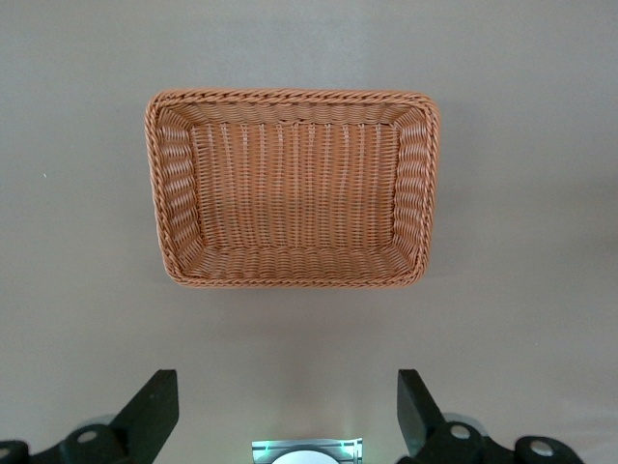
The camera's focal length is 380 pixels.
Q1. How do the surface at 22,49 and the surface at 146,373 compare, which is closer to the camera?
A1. The surface at 22,49.

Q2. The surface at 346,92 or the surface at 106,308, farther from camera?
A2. The surface at 106,308.

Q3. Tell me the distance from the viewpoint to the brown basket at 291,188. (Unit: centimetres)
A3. 51.2 cm.

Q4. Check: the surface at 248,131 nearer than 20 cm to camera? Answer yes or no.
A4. No.

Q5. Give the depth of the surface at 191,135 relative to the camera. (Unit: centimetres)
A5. 48.5 cm.

